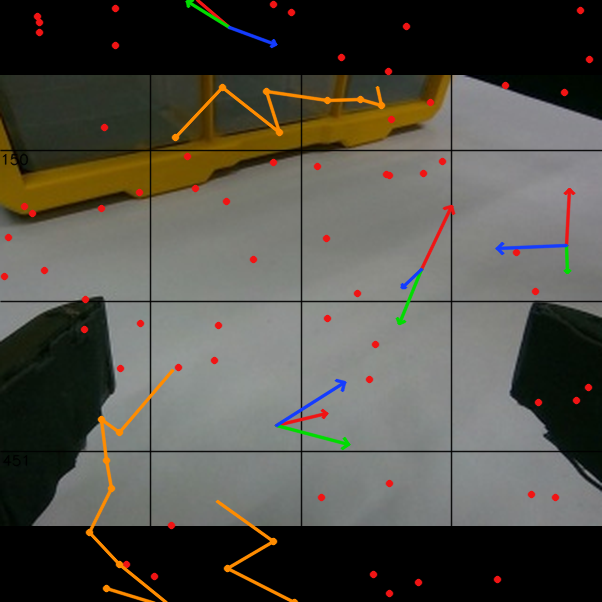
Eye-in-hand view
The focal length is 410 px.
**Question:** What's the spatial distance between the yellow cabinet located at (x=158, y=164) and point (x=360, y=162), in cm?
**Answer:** About 16.7 centimetres

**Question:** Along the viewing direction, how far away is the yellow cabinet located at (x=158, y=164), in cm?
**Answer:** About 25.2 centimetres

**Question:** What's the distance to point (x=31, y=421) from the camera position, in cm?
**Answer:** About 6.3 centimetres

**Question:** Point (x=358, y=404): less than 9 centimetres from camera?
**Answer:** No

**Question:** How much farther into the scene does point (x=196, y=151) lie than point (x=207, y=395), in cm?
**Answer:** About 10.4 centimetres

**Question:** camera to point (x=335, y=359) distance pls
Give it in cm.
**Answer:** About 18.5 centimetres

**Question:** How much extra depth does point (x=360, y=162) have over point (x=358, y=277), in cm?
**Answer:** About 11.1 centimetres

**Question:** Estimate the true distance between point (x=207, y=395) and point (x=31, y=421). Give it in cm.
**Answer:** About 10.1 centimetres

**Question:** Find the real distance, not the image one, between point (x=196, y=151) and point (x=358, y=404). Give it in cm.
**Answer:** About 19.5 centimetres

